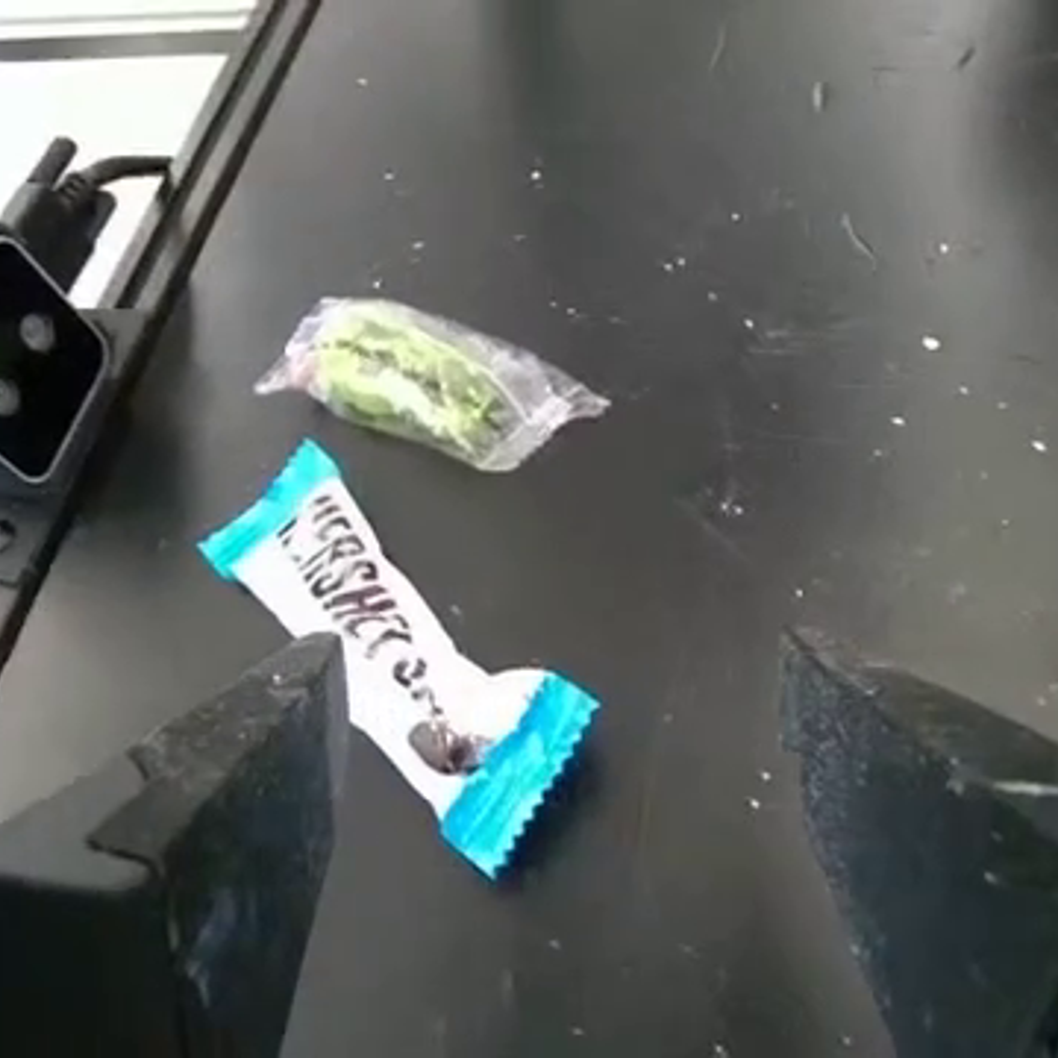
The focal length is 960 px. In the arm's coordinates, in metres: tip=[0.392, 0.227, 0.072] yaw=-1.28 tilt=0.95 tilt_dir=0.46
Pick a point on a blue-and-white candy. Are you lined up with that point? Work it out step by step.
Blue-and-white candy: at (395, 653)
Where the gripper would land, going straight down: (627, 834)
Error right in the picture ≈ -0.038 m
Error up in the picture ≈ 0.030 m
Picture right, in the arm's axes = (cos(yaw), sin(yaw)) = (cos(-1.28), sin(-1.28)) = (0.287, -0.958)
Picture up, in the arm's axes = (-sin(yaw), cos(yaw)) = (0.958, 0.287)
Move = error right × picture right + error up × picture up = -0.038 × (0.287, -0.958) + 0.030 × (0.958, 0.287) = (0.018, 0.045) m
New position = tip + move = (0.392, 0.227) + (0.018, 0.045) = (0.410, 0.272) m
Distance to move = √(0.018² + 0.045²) = 0.048 m
Lined up (within 0.02 m)? 0.048 ≥ 0.02, so no
